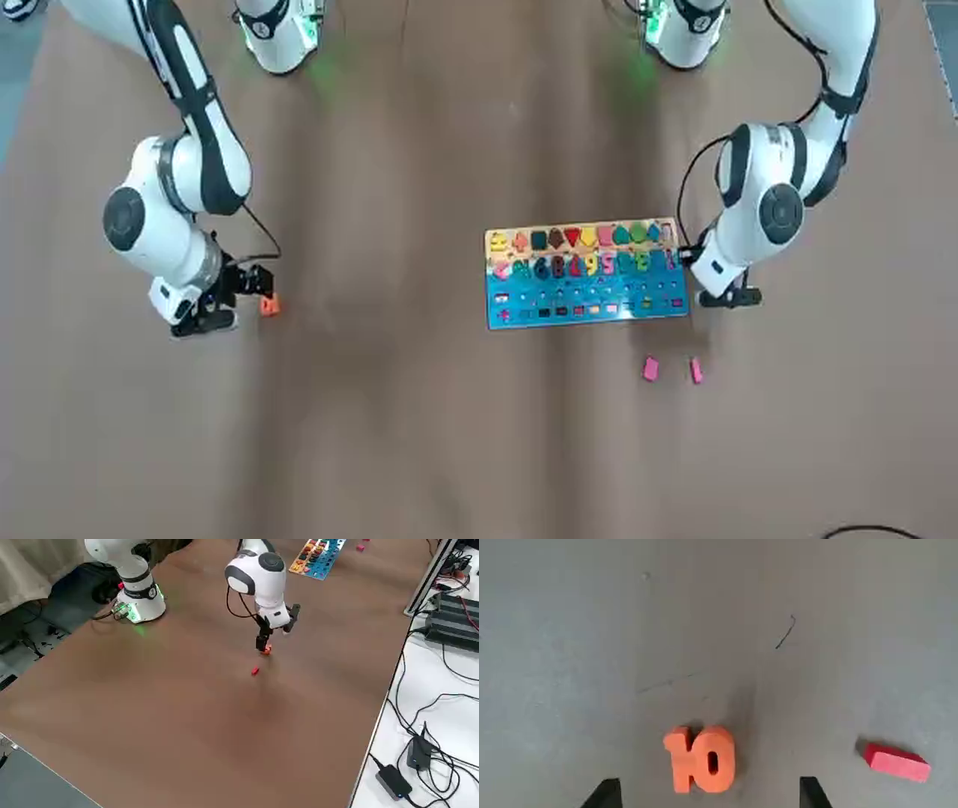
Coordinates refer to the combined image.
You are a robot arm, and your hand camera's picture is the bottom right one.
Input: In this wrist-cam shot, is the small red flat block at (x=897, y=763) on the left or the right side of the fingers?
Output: right
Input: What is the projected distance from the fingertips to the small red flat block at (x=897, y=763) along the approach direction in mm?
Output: 27 mm
